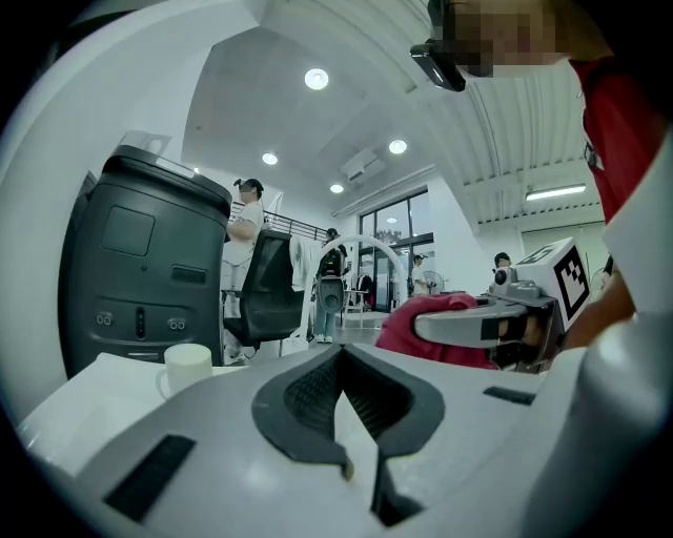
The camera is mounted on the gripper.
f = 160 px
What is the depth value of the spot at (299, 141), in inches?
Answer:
It's about 162.0in away.
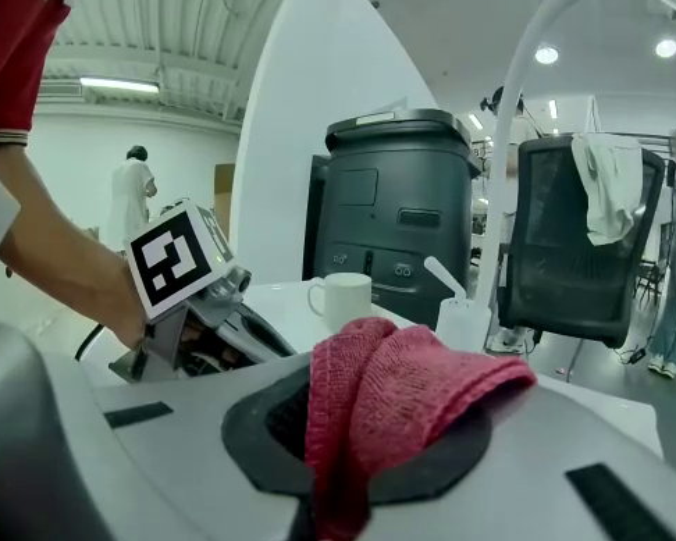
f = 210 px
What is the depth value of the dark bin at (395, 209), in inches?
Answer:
It's about 23.7in away.
